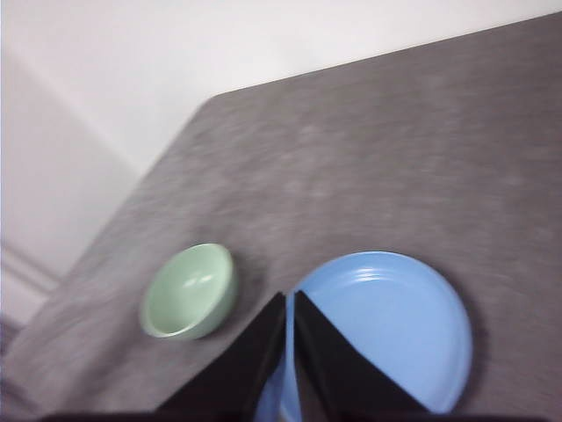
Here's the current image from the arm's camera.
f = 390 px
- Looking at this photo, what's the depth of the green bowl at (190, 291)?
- around 0.575 m
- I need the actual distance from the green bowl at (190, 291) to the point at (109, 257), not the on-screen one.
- around 0.272 m
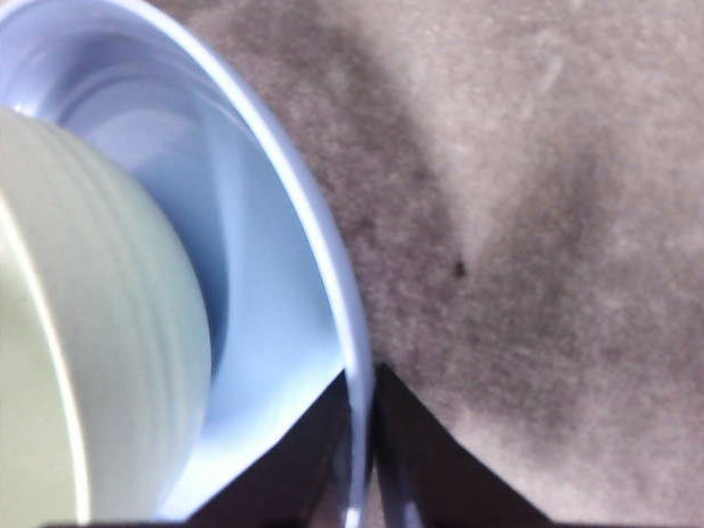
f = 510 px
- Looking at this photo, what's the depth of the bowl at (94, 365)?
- around 0.098 m
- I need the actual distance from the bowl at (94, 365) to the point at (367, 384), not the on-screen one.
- around 0.052 m
